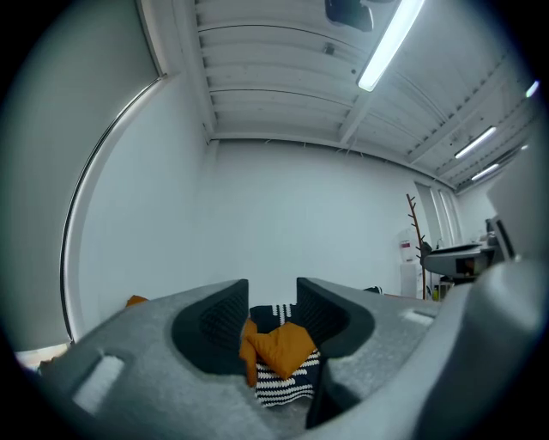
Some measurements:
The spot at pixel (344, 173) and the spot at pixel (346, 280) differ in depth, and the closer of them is the spot at pixel (346, 280).
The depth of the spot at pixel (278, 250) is 1.34 m.
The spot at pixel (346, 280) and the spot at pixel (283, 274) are 0.75 m apart.
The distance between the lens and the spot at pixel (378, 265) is 1.38 m.
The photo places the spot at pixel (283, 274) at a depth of 1.27 m.
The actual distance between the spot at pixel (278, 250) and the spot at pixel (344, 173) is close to 1.48 m.
